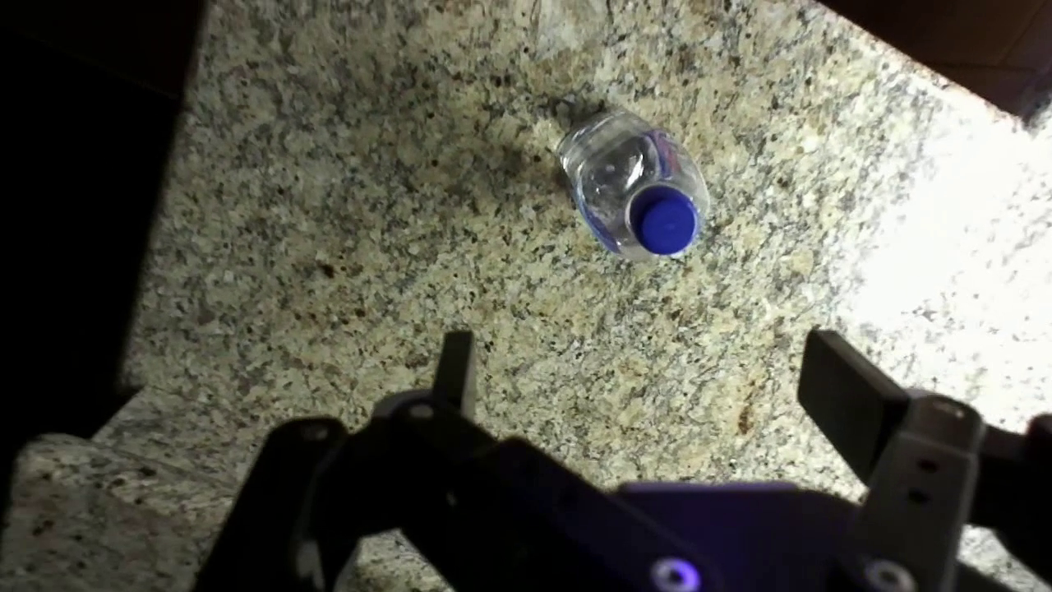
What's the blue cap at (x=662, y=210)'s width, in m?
0.031 m.
